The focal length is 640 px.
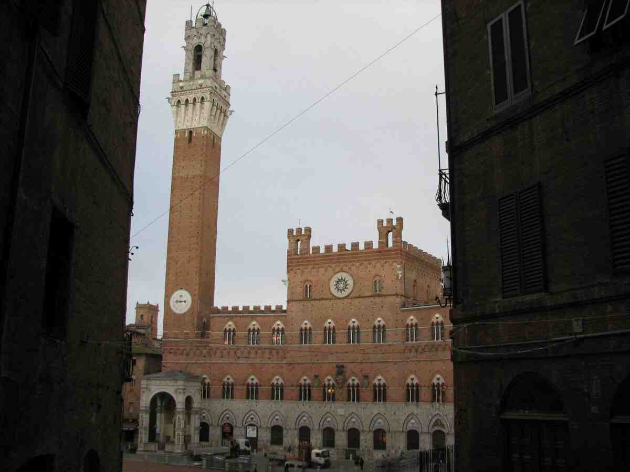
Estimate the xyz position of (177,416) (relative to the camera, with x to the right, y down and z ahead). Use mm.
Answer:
(-9605, 12617, 44844)

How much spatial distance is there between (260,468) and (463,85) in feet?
97.1

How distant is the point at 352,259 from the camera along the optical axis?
4638cm

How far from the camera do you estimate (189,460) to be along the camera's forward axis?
130ft

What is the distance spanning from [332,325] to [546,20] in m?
37.1

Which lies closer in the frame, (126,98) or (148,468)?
(126,98)

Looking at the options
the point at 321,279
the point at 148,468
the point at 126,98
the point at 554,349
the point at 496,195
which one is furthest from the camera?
the point at 321,279

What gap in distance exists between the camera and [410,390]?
41469 mm

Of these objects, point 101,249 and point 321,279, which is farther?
point 321,279

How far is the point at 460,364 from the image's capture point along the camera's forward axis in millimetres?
10516

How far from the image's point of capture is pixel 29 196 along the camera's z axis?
700cm

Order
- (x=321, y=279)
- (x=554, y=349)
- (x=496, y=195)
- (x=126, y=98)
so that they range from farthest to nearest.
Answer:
(x=321, y=279)
(x=126, y=98)
(x=496, y=195)
(x=554, y=349)

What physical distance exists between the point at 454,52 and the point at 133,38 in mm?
6177

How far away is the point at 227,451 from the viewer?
44.6 m

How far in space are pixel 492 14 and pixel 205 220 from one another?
42221 mm

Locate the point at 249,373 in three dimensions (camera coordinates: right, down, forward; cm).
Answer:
(-482, 1015, 4722)

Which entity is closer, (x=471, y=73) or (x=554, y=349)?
(x=554, y=349)

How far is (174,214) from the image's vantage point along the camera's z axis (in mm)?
51938

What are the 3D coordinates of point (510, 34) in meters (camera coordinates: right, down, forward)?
(3.19, -3.28, 10.45)

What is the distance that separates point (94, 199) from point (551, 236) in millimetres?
7051

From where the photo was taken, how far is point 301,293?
156 feet

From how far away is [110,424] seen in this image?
11.8 metres

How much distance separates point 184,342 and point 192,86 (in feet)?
70.3
